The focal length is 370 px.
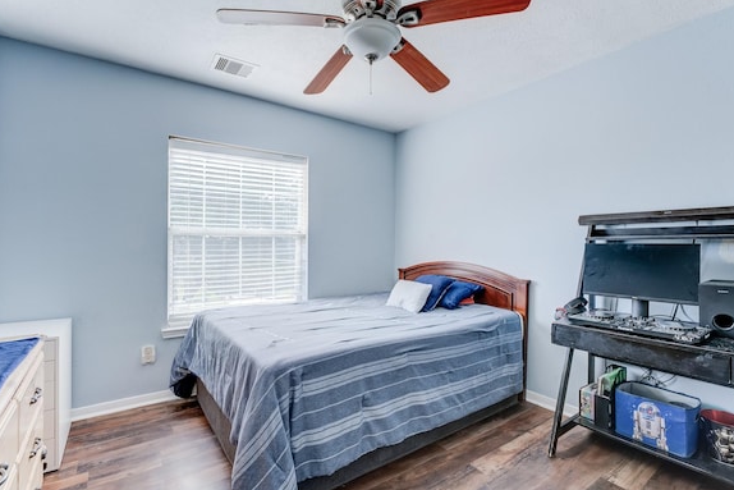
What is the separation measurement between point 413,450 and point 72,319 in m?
2.44

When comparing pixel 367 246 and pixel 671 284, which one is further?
pixel 367 246

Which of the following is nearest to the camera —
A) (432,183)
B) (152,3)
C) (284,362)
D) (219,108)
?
(284,362)

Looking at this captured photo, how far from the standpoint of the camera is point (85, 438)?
2.28 meters

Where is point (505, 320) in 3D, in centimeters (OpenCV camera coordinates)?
(103, 56, 273)

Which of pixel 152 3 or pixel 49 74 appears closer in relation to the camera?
pixel 152 3

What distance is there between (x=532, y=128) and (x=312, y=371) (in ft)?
8.32

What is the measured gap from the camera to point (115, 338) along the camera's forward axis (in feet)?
8.79

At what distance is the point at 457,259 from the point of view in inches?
140

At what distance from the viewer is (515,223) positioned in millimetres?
3074

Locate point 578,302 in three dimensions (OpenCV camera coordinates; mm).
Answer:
(1284, 352, 2242)

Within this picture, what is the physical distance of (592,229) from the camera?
7.94ft

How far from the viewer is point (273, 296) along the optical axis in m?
3.48

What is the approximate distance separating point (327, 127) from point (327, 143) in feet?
0.55

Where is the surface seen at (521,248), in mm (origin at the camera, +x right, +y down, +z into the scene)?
(1262, 34, 3033)

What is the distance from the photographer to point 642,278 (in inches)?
84.8

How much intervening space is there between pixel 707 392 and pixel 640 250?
886 mm

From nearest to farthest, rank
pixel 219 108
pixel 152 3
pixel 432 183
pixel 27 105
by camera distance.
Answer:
pixel 152 3 → pixel 27 105 → pixel 219 108 → pixel 432 183

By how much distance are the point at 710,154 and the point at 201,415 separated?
3636 mm

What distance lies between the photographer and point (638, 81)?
2406 millimetres

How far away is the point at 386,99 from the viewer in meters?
3.29

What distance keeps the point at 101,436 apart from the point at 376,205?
3.05m

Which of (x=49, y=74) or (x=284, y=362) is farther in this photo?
(x=49, y=74)
